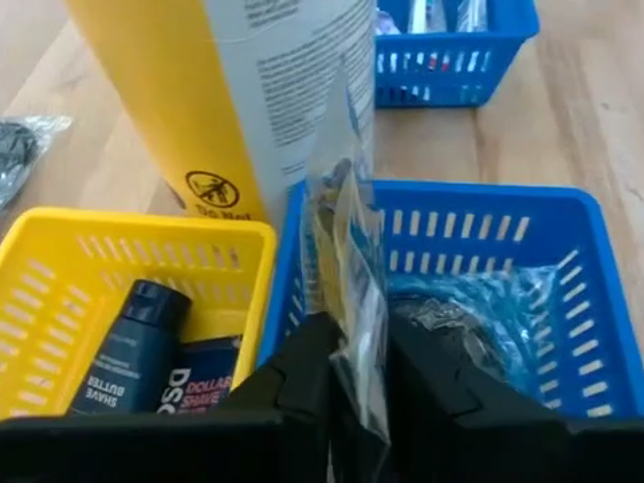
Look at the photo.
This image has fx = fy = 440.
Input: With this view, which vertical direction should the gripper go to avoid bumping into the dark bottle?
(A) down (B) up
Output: B
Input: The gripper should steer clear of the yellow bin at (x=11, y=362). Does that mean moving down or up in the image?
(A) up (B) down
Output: A
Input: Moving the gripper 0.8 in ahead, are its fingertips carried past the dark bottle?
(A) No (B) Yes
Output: A
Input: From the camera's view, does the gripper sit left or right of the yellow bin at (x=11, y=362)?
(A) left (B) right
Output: B
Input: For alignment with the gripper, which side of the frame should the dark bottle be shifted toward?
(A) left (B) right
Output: B
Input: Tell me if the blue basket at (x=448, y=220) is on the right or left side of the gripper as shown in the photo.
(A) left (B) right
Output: B
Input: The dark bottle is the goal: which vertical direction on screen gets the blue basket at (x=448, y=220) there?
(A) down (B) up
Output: A
